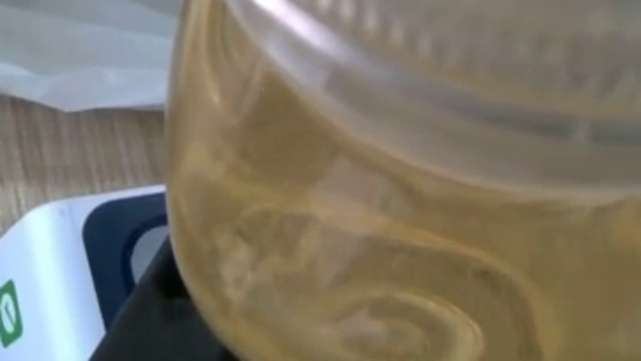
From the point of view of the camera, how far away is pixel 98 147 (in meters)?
0.254

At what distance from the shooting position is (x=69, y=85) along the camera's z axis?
213 mm

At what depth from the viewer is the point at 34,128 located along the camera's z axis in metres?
0.240

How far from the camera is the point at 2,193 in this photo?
22.2cm

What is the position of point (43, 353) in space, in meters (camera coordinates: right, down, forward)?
(-0.076, 0.047, 0.169)

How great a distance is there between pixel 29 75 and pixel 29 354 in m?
0.092

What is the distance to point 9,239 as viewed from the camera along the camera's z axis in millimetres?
183

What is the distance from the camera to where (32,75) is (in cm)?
20.4

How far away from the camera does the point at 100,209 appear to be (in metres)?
0.179

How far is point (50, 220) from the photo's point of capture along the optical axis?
0.174 metres

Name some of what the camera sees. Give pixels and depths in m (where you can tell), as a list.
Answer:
- bottle (493, 186)
- scanner (48, 310): 0.169 m

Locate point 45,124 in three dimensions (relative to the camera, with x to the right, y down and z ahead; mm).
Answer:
(-112, -23, 244)
